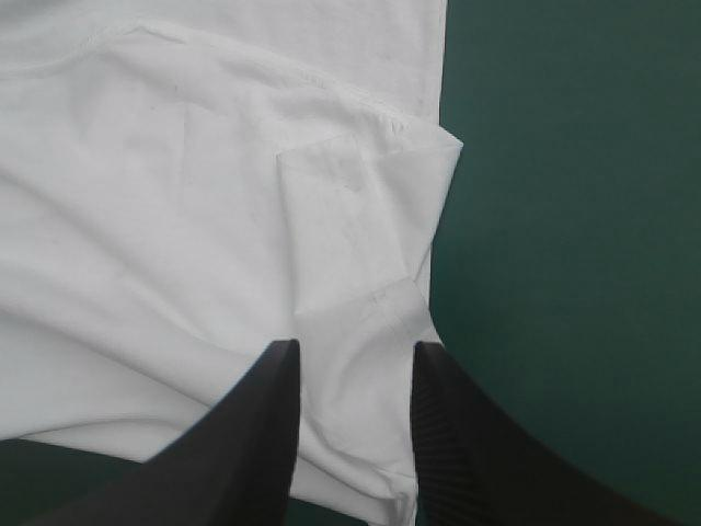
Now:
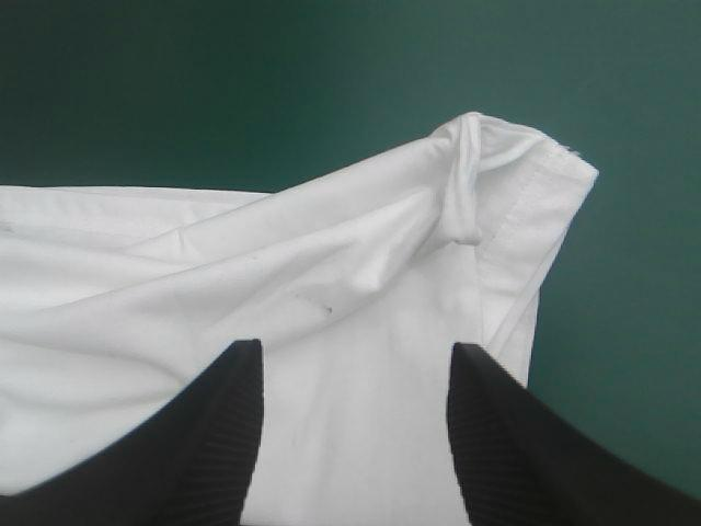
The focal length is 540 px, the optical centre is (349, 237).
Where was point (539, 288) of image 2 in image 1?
out of view
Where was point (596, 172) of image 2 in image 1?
out of view
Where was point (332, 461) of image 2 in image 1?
[293, 118]
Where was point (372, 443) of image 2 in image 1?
[326, 99]
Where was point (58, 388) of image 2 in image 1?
[47, 92]
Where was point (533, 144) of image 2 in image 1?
out of view
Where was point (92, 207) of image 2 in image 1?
out of view
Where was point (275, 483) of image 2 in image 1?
[246, 144]
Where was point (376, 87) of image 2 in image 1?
out of view
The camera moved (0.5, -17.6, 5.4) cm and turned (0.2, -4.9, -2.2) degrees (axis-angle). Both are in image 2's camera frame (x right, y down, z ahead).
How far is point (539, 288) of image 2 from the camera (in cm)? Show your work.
Match in image 1: out of view, so can't triangulate
Depth: about 24.6 cm
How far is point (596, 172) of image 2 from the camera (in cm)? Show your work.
Match in image 1: out of view, so can't triangulate
Depth: about 24.1 cm
